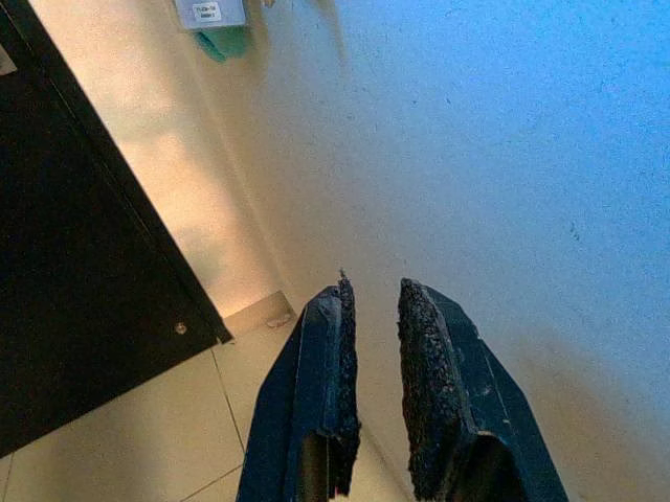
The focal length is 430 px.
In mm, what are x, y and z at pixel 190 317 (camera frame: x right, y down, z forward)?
(-357, 180, 1058)

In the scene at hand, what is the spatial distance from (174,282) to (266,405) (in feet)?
3.267

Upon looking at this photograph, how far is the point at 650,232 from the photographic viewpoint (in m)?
0.138

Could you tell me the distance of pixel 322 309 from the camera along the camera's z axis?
0.308 feet

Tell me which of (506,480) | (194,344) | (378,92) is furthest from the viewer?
(194,344)

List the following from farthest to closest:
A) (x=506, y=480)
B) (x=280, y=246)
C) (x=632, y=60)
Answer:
(x=280, y=246) → (x=632, y=60) → (x=506, y=480)

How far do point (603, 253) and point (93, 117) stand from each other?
0.881 meters

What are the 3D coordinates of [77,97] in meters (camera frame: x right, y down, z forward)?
(-0.469, -0.274, 0.777)

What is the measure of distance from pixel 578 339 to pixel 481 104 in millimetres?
114

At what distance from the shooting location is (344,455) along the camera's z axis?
0.072 meters

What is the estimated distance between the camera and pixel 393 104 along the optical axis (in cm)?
26.1

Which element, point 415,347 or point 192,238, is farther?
point 192,238

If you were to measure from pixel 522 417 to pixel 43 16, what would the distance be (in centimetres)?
92.8

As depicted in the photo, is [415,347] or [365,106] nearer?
[415,347]

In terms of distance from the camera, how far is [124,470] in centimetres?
90.0

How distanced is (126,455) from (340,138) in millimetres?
924

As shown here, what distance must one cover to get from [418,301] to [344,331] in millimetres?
20

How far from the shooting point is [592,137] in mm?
143

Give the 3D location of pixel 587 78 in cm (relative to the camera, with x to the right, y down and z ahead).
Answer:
(8.4, -5.5, 13.7)

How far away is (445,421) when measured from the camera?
70mm

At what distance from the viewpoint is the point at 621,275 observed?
0.155 m

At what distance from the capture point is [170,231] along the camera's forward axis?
0.947m

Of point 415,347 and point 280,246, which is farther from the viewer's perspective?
point 280,246
